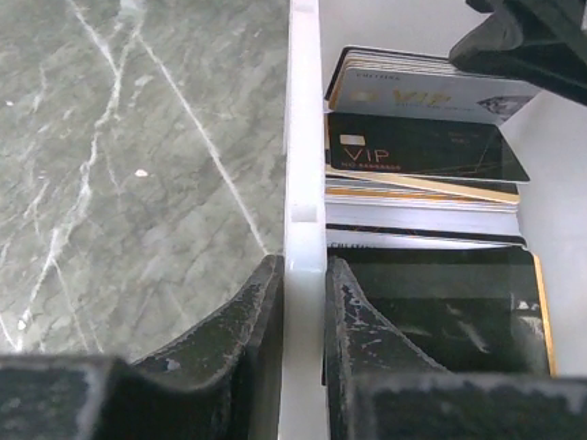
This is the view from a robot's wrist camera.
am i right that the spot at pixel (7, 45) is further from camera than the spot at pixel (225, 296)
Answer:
yes
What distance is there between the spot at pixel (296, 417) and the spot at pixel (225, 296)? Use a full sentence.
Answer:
The distance from the spot at pixel (296, 417) to the spot at pixel (225, 296) is 8.4 centimeters.
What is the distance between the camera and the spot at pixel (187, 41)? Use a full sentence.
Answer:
From where the picture was taken, the spot at pixel (187, 41) is about 28.4 centimeters away.
